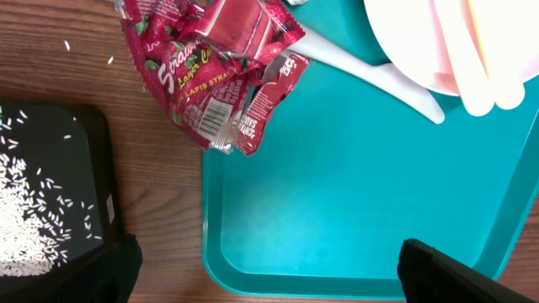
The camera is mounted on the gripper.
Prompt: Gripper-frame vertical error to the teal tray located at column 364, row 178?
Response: The up/down offset of the teal tray located at column 364, row 178 from the tool axis, in the end effector's frame, is 2.3 inches down.

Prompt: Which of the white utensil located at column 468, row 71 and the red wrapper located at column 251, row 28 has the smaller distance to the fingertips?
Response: I'd say the red wrapper.

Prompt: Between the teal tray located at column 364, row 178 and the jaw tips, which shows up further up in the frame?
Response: The teal tray located at column 364, row 178 is further up in the frame.

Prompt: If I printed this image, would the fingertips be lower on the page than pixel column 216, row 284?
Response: No.

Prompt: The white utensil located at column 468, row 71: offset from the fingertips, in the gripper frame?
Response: You'd move 5.6 inches to the right, 1.5 inches up and 5.2 inches forward.

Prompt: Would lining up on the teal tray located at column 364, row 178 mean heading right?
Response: yes

